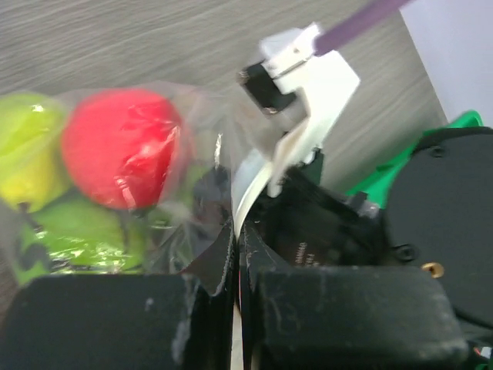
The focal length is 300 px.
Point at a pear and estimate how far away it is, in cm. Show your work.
Location: (33, 175)
Edges: (35, 93), (35, 210)
Apparent size = 210 − 93 = 117 px
Real size ≈ 9.6 cm
Distance from the camera = focal length × real size ÷ apparent size = 300 × 9.6 ÷ 117 = 24.6 cm
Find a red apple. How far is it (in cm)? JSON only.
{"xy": [124, 142], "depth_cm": 23.0}
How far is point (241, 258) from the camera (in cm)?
9.6
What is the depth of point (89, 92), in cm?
26.4
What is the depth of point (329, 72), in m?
0.130
